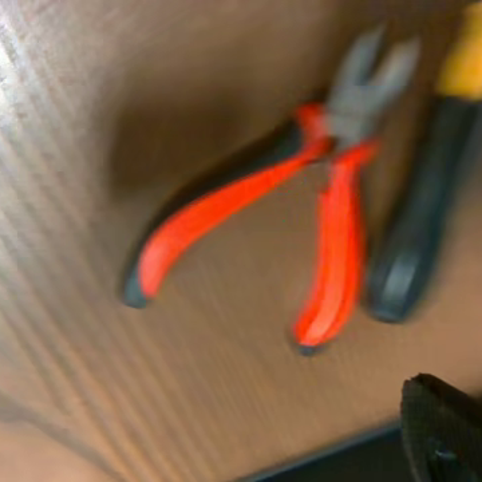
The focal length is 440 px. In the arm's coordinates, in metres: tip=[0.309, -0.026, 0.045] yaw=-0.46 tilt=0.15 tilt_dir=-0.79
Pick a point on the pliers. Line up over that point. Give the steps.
Pliers: pixel (363, 94)
Where the gripper would land: (168, 277)
Offset right in the image ≈ 0.057 m
Offset up in the image ≈ 0.053 m
Image right, in the arm's axes = (cos(yaw), sin(yaw)) = (cos(-0.46), sin(-0.46)) = (0.896, -0.444)
Image up, in the arm's axes = (-sin(yaw), cos(yaw)) = (0.444, 0.896)
Move = offset right · image right + offset up · image up = 0.057 · (0.896, -0.444) + 0.053 · (0.444, 0.896) = (0.075, 0.022) m
New position = tip + move = (0.309, -0.026) + (0.075, 0.022) = (0.384, -0.004) m
Distance to move = √(0.075² + 0.022²) = 0.078 m
Lined up to begin with (within 0.02 m)? 0.078 ≥ 0.02, so no
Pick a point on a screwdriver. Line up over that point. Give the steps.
Screwdriver: pixel (478, 66)
Where the gripper would land: (168, 277)
Offset right in the image ≈ 0.085 m
Offset up in the image ≈ 0.061 m
Image right, in the arm's axes = (cos(yaw), sin(yaw)) = (cos(-0.46), sin(-0.46)) = (0.896, -0.444)
Image up, in the arm's axes = (-sin(yaw), cos(yaw)) = (0.444, 0.896)
Move = offset right · image right + offset up · image up = 0.085 · (0.896, -0.444) + 0.061 · (0.444, 0.896) = (0.103, 0.017) m
New position = tip + move = (0.309, -0.026) + (0.103, 0.017) = (0.412, -0.009) m
Distance to move = √(0.103² + 0.017²) = 0.104 m
Lined up to begin with (within 0.02 m)? 0.104 ≥ 0.02, so no
